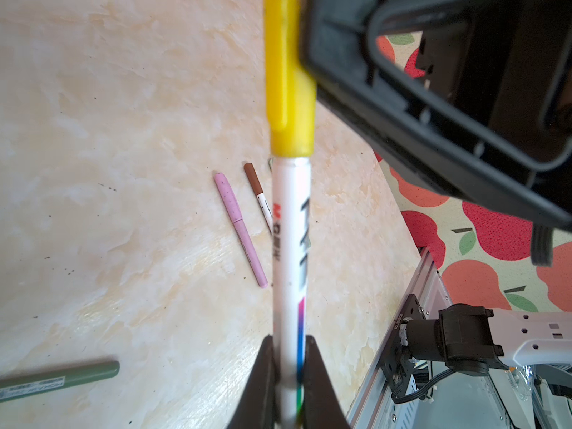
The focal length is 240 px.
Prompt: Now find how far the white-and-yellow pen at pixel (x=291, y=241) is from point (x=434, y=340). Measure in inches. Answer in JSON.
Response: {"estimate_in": 18.3}

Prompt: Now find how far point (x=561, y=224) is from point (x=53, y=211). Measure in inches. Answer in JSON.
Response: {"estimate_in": 11.0}

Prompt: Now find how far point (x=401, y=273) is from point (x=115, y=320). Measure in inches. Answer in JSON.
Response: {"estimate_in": 20.7}

